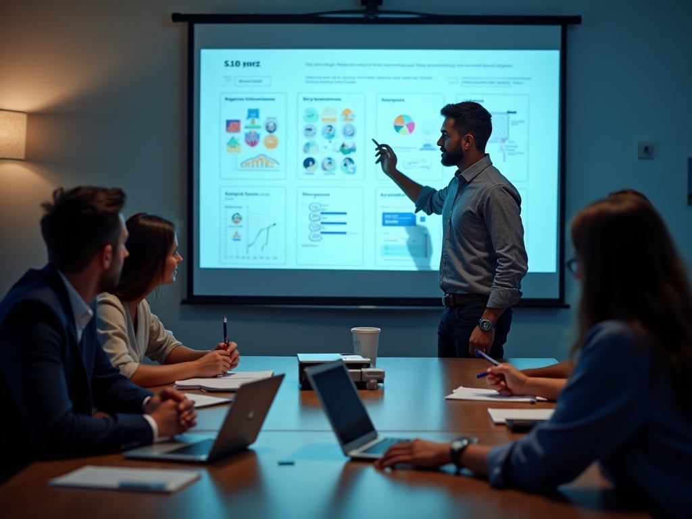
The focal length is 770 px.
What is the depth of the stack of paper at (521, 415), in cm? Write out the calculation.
Edge pixels: (487, 413), (552, 413)
Real size: about 16.1 cm
Apparent size = 552 - 487 = 65 px
Distance from the camera = focal length * real size / apparent size = 770 * 16.1 / 65 = 190.7 cm
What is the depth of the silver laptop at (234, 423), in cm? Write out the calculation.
Edge pixels: (136, 458), (284, 373)
Real size: about 35.1 cm
Apparent size = sqrt((284 - 136)^2 + (458 - 373)^2) = 171 px
Distance from the camera = focal length * real size / apparent size = 770 * 35.1 / 171 = 158.1 cm
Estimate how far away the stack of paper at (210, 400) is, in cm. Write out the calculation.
Edge pixels: (184, 394), (231, 400)
Real size: about 12.7 cm
Apparent size = sqrt((231 - 184)^2 + (400 - 394)^2) = 47 px
Distance from the camera = focal length * real size / apparent size = 770 * 12.7 / 47 = 208.1 cm
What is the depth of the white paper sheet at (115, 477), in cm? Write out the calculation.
Edge pixels: (56, 477), (192, 483)
Real size: about 24.5 cm
Apparent size = sqrt((192 - 56)^2 + (483 - 477)^2) = 136 px
Distance from the camera = focal length * real size / apparent size = 770 * 24.5 / 136 = 138.7 cm
